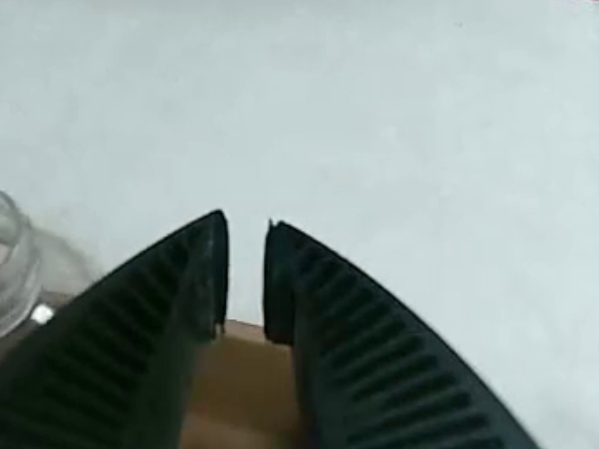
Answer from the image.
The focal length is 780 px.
Q1. Figure out whether the spot at column 171, row 144 or the spot at column 313, row 26 is nearer the camera.
A1. It looks like the spot at column 171, row 144 is nearer.

Q2. What's the distance from my viewpoint to the spot at column 568, row 18, in inches?
A2. The depth is 13 inches.

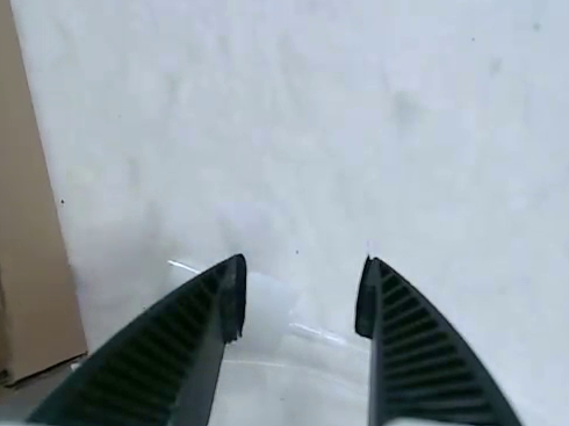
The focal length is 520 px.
Q3. Figure out whether the cardboard box at column 28, row 233 or the spot at column 436, row 153 is nearer the camera.
A3. It looks like the cardboard box at column 28, row 233 is nearer.

Q4. What's the distance from my viewpoint to the spot at column 181, row 84, in inches?
A4. The depth is 8 inches.

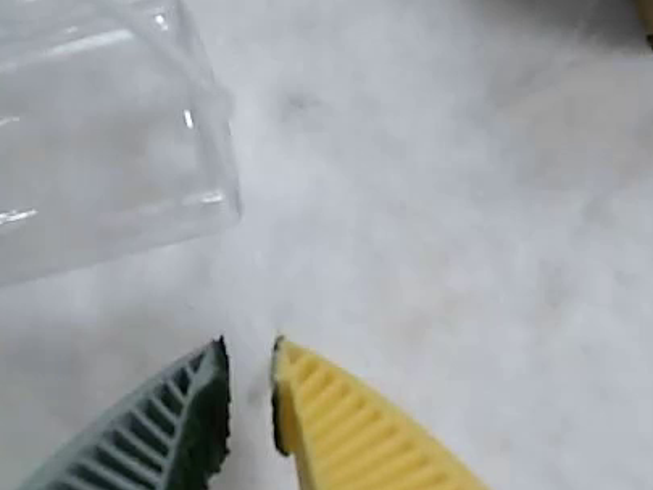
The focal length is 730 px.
Q5. What's the distance from my viewpoint to the spot at column 236, row 79, in inches?
A5. The depth is 7 inches.

